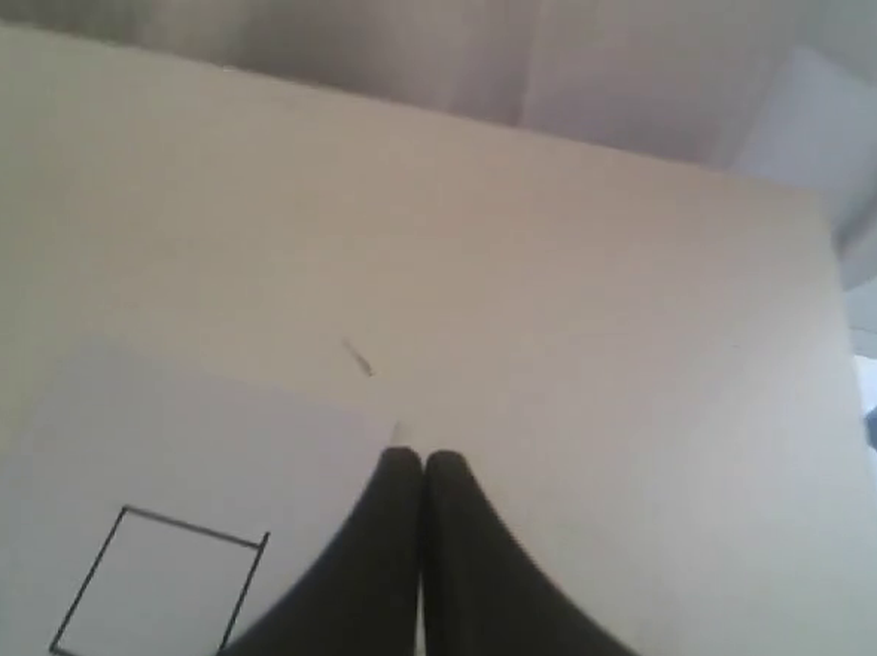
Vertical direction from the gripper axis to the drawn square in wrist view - Down.
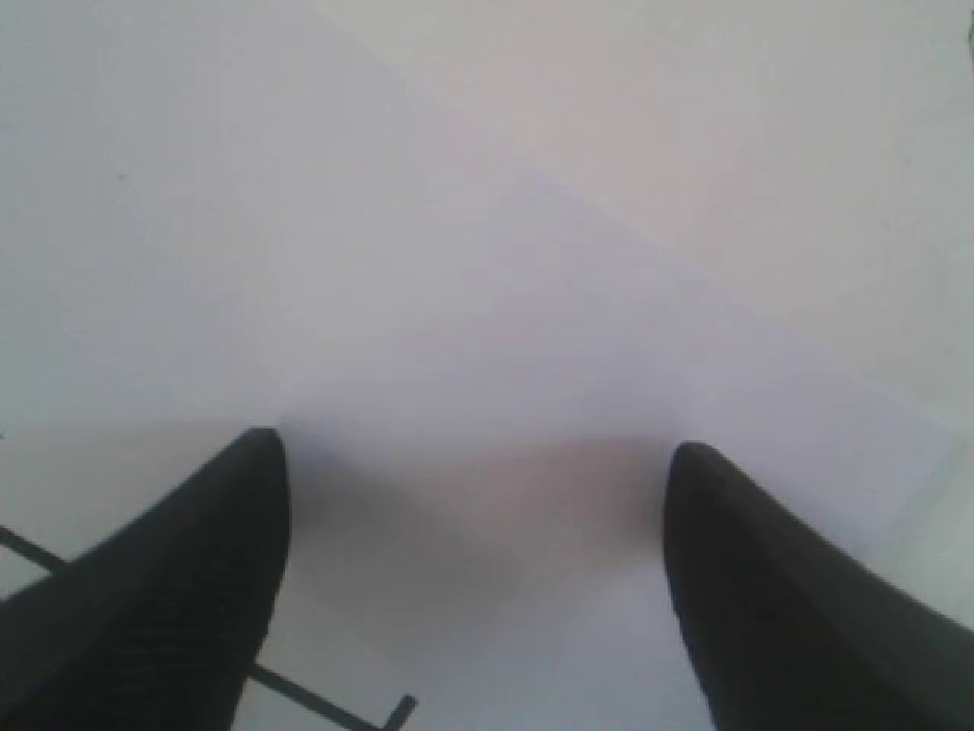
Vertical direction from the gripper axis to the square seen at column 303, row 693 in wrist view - Down.
